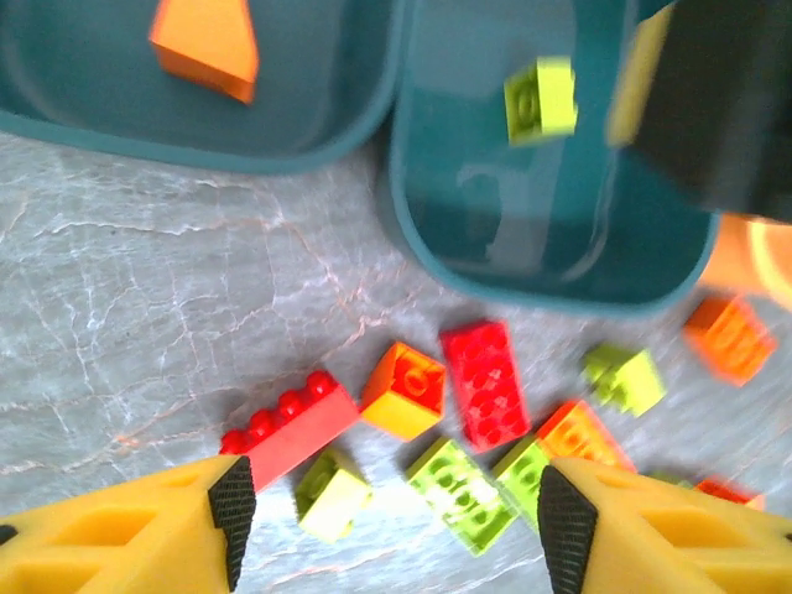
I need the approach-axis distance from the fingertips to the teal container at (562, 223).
20.1 cm

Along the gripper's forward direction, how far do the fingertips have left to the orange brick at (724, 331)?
19.1 cm

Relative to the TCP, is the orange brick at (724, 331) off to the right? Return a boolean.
True

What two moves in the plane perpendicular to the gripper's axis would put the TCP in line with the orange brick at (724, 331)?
20.0 cm to the right / 7.4 cm down

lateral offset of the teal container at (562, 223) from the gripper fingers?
9.4 cm to the right

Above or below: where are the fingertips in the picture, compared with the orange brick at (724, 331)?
Below

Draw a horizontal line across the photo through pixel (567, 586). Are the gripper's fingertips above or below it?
Above

